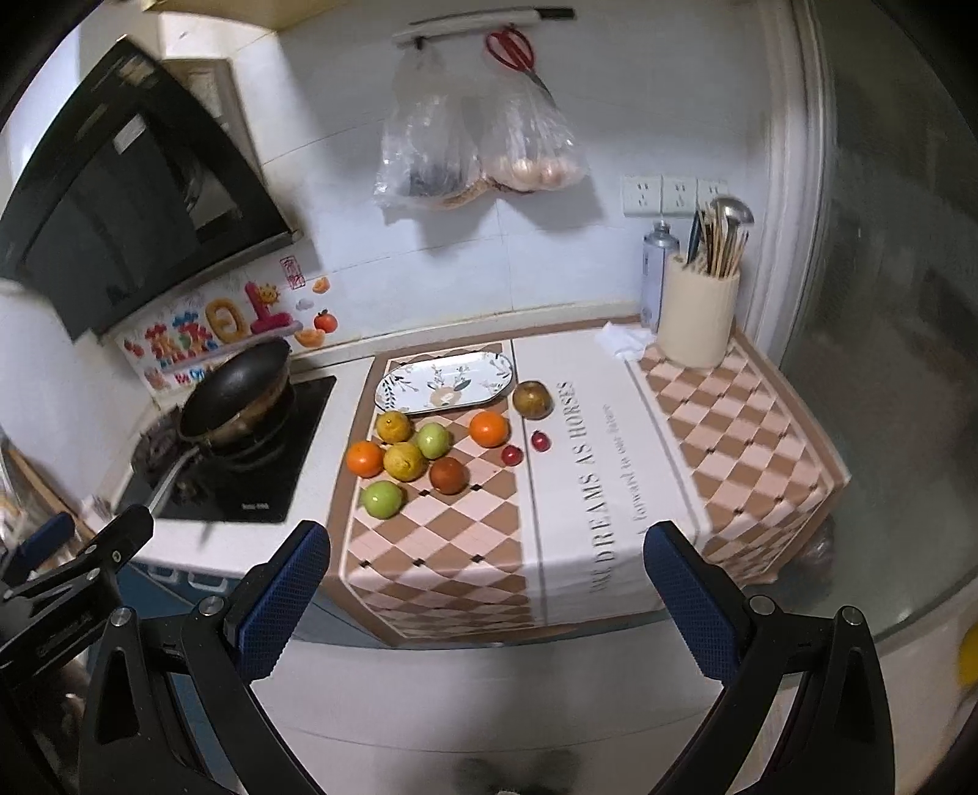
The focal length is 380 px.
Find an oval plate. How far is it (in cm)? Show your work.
Position in the image: (466, 379)
Opposite edges: (375, 395), (513, 372)
Apparent size = √((513 - 375)² + (395 - 372)²) = 140 px
Actual size ≈ 27.7 cm
Depth = focal length · actual size / apparent size = 380 · 27.7 / 140 = 75.2 cm
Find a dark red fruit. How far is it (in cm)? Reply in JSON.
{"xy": [511, 454], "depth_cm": 58.6}
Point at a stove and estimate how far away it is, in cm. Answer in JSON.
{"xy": [249, 484], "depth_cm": 63.2}
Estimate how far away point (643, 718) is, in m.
0.78
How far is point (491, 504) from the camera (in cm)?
53.8
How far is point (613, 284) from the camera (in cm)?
78.8
